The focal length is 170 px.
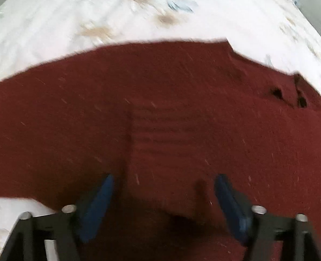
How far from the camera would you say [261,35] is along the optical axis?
28.0 cm

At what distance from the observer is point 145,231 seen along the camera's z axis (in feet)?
0.41

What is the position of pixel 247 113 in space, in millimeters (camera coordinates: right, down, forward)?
(105, -21, 181)

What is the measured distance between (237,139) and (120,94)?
5.20 inches

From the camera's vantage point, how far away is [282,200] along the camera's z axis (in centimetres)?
15.0

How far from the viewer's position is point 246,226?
65mm

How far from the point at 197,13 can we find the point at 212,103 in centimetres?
22.0

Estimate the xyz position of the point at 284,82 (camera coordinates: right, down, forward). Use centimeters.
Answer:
(21.2, -8.2, 21.8)

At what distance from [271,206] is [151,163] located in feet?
0.48

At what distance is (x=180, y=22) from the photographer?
0.794 feet

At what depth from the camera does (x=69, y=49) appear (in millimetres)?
192

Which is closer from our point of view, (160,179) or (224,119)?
(160,179)

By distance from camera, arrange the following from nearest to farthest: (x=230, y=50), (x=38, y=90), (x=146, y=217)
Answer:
1. (x=146, y=217)
2. (x=38, y=90)
3. (x=230, y=50)

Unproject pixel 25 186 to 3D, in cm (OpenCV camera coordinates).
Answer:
(-13.6, 5.5, 11.9)

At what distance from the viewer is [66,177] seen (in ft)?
0.43

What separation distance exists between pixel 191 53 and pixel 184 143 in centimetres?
11.9

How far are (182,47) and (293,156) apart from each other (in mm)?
212

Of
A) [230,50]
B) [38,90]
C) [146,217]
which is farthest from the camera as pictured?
[230,50]

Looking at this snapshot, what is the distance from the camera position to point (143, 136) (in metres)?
0.15

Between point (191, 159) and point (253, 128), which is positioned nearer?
point (191, 159)

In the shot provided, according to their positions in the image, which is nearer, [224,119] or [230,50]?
[224,119]

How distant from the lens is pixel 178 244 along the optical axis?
0.407 ft

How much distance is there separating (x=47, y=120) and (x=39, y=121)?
0.40 inches
